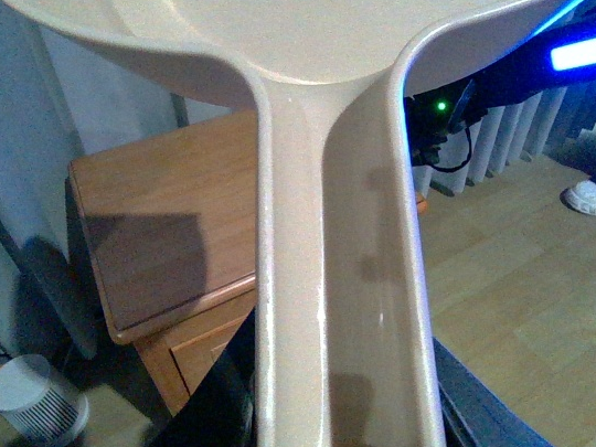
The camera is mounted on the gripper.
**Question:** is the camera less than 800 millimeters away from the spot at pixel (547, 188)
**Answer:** No.

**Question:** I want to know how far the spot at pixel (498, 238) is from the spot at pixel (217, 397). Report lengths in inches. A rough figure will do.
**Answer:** They're about 53 inches apart.

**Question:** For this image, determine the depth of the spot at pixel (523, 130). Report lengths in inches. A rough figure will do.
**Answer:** It's roughly 56 inches from the lens.

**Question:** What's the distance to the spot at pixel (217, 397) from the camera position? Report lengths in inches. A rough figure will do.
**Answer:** Estimated at 3 inches.

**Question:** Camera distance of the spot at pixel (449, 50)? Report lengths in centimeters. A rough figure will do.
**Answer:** Estimated at 9 centimeters.

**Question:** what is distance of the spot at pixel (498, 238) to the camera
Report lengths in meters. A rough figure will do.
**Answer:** Somewhere near 1.29 meters.

